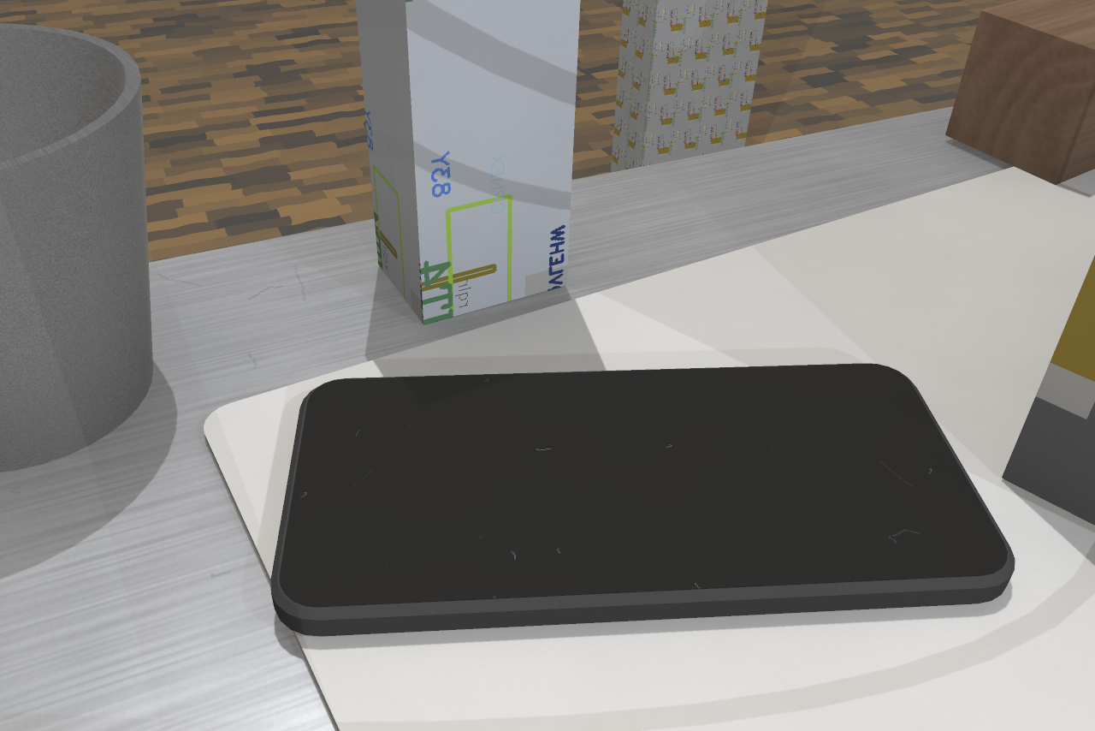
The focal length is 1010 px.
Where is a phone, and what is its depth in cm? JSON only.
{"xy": [624, 500], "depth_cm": 22.3}
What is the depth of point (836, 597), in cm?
20.6
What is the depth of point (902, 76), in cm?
292.4
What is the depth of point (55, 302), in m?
0.216
